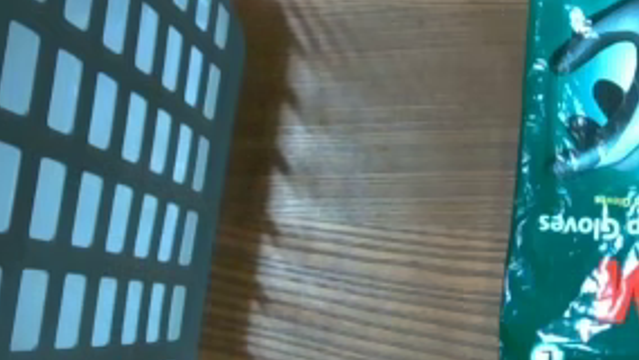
**Check which of the spot at [118, 28] and the spot at [435, 232] is farther from the camera.**
The spot at [435, 232].

**Need depth of the spot at [5, 39] from the camera.**
227mm.

**Which one's further back, the spot at [547, 235] or the spot at [3, 39]?**
The spot at [547, 235].

**The spot at [37, 165] — depth?**
243mm.

**dist the spot at [5, 39] to the spot at [37, 165]?**
40mm.

